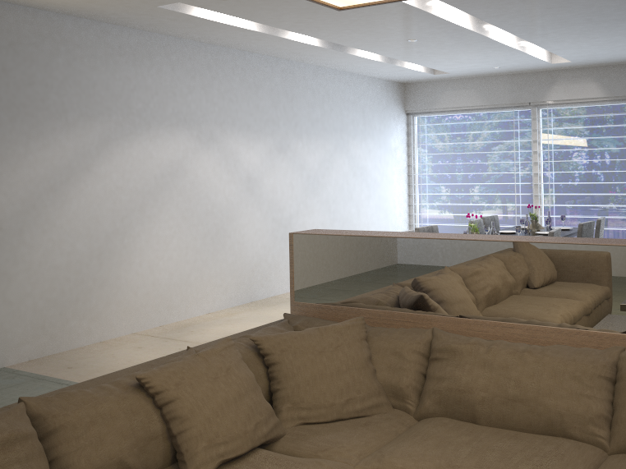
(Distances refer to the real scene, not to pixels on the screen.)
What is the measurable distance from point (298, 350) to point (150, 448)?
2.26 feet

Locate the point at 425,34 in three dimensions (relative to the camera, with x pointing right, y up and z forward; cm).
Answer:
(100, 179, 634)

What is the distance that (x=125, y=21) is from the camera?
561cm

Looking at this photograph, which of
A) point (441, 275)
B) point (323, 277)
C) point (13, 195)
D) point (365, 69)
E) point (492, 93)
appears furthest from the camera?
point (492, 93)

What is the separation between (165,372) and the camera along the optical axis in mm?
2339

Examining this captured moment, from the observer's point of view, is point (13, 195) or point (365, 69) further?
point (365, 69)

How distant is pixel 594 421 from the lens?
2.40m

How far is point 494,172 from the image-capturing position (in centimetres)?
964

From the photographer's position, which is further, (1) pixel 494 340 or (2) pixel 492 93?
(2) pixel 492 93

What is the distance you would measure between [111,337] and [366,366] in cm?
359

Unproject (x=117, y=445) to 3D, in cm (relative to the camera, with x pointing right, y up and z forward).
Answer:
(-56, -60, 216)

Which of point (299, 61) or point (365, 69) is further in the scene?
point (365, 69)

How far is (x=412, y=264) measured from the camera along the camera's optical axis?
3092 mm

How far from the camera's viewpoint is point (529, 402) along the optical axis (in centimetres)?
250

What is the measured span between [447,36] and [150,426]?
514 centimetres

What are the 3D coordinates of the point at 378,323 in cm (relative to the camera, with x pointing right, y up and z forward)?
(28, -38, 320)

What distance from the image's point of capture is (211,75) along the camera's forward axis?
6.71 metres

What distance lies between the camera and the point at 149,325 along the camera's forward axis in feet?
20.3

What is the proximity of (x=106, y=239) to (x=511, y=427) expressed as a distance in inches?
158

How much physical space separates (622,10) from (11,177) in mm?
4714

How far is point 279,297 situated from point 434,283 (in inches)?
182

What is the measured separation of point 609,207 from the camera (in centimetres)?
888

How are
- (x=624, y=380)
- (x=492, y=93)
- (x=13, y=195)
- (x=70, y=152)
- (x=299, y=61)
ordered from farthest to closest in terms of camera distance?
1. (x=492, y=93)
2. (x=299, y=61)
3. (x=70, y=152)
4. (x=13, y=195)
5. (x=624, y=380)
